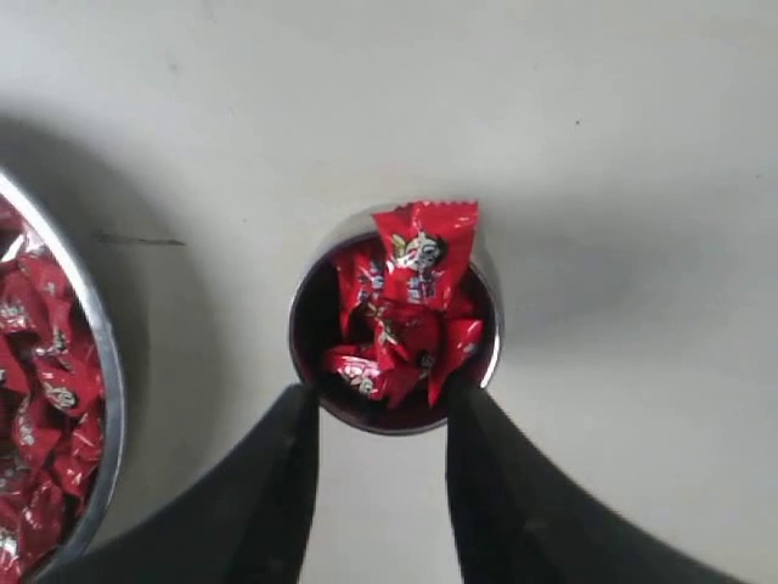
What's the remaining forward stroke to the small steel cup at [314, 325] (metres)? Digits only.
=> 0.074
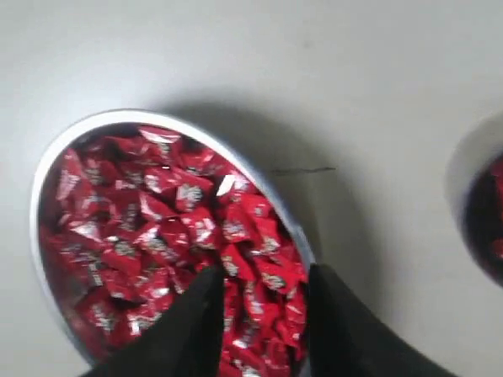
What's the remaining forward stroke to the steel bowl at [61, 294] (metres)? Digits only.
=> 0.185
